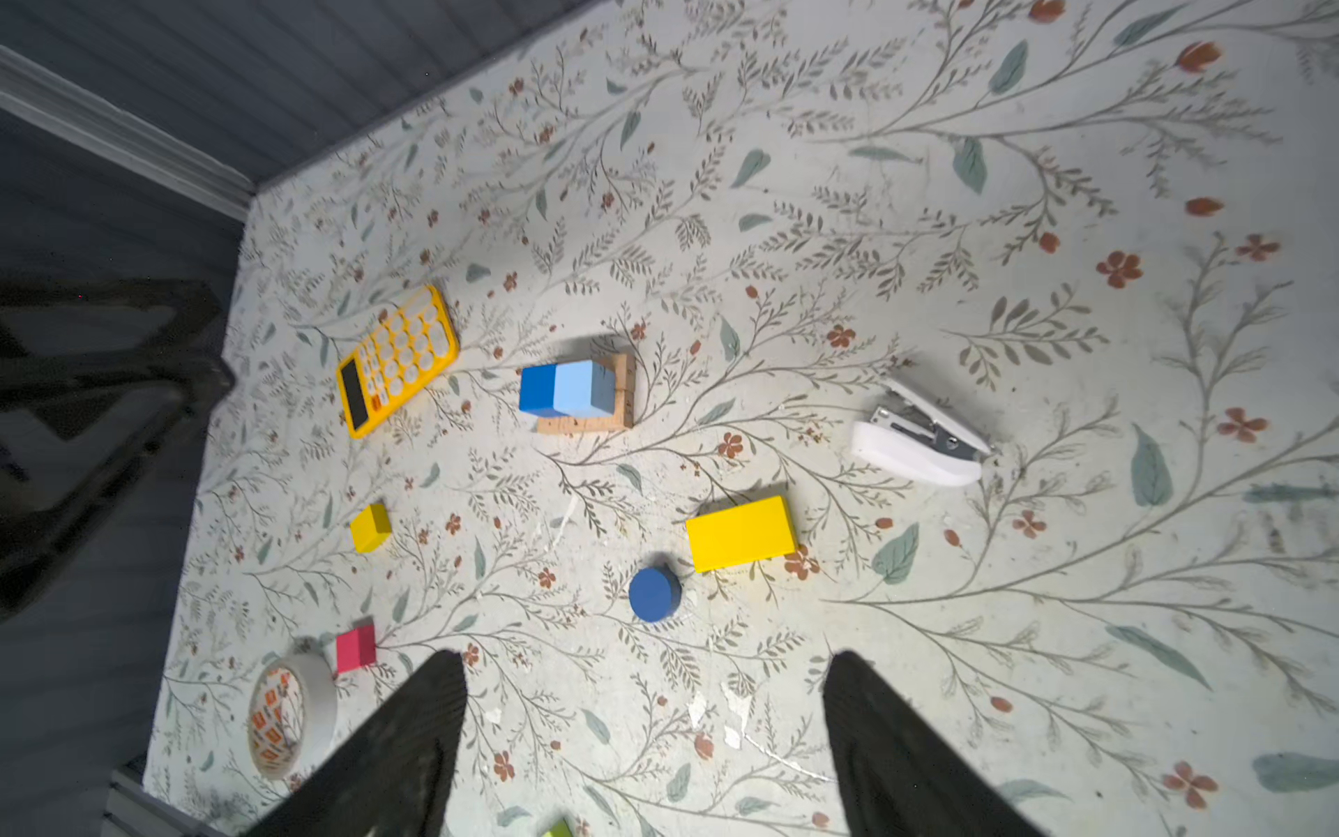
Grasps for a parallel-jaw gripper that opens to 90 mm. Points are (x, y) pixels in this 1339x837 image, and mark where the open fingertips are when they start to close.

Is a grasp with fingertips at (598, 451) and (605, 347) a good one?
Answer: Yes

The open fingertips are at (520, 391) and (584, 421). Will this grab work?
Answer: No

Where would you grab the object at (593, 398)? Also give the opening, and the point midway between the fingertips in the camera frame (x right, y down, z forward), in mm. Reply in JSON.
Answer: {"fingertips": [[575, 452], [588, 353]], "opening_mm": 69, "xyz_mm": [-46, -4, 340]}

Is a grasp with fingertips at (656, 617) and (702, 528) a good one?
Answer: No

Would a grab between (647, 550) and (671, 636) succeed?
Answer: Yes

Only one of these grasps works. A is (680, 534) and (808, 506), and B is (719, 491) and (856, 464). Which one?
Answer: A

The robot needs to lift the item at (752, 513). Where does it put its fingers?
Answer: [[733, 489], [755, 582]]

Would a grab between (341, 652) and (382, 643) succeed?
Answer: Yes

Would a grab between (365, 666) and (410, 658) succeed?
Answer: No

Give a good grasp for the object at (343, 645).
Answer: [[358, 621], [364, 676]]

